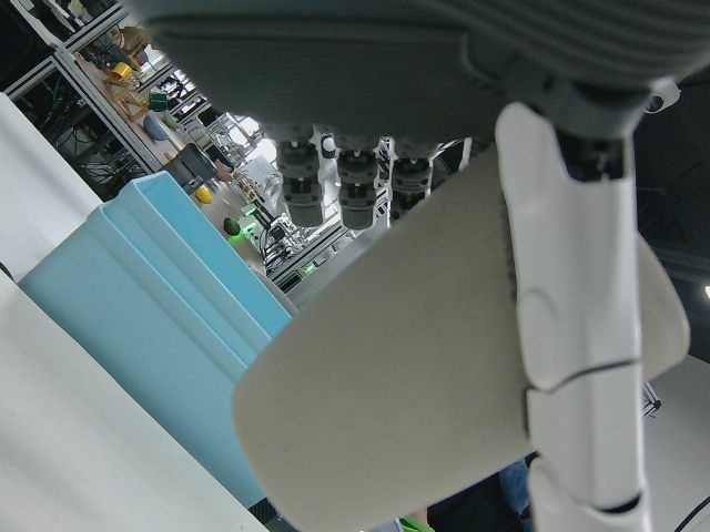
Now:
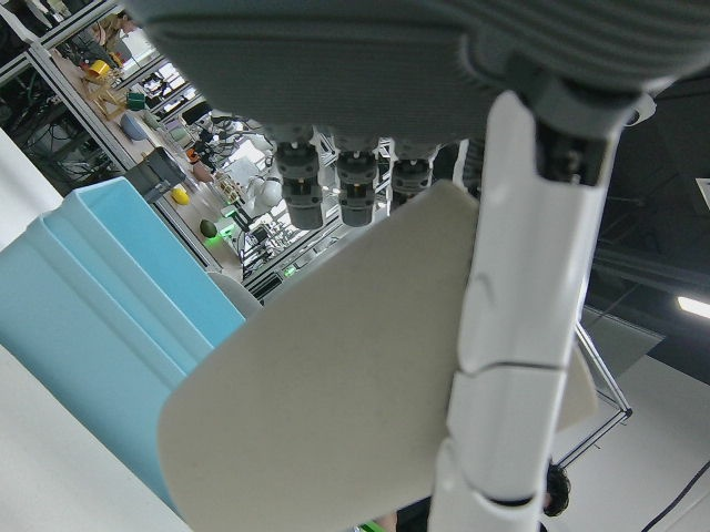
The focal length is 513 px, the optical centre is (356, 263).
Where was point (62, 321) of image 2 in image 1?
[123, 310]
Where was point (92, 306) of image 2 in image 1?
[151, 294]
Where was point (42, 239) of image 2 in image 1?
[103, 229]
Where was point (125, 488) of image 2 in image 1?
[187, 472]
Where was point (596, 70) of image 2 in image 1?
on the gripper
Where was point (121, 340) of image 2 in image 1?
[179, 328]
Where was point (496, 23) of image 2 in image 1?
on the gripper
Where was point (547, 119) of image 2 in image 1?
on the gripper
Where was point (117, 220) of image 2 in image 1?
[161, 213]
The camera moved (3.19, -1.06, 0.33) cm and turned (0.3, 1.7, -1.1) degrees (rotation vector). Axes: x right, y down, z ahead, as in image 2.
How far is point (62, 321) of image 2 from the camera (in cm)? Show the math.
Same point in image 1: (123, 310)
Lens distortion: small
Corrected for the turn = (123, 310) rotated by (-0.3, -1.7, 1.1) degrees = (103, 309)
Parallax in x = 103 - 62 = 41 px
Pixels from centre = 103 - 356 = -253 px
Depth = (focal length × move right - pixels from centre × move ahead) / parallax = (513 × 3.19 - (-253) × 0.33) / 41 = (1636.47 - (-83.49)) / 41 = 1719.96 / 41 = 42.0 cm
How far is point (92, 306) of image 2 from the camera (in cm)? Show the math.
Same point in image 1: (151, 294)
Lens distortion: small
Corrected for the turn = (151, 294) rotated by (-0.3, -1.7, 1.1) degrees = (132, 293)
Parallax in x = 132 - 92 = 40 px
Pixels from centre = 132 - 356 = -224 px
Depth = (focal length × move right - pixels from centre × move ahead) / parallax = (513 × 3.19 - (-224) × 0.33) / 40 = (1636.47 - (-73.92)) / 40 = 1710.39 / 40 = 42.8 cm
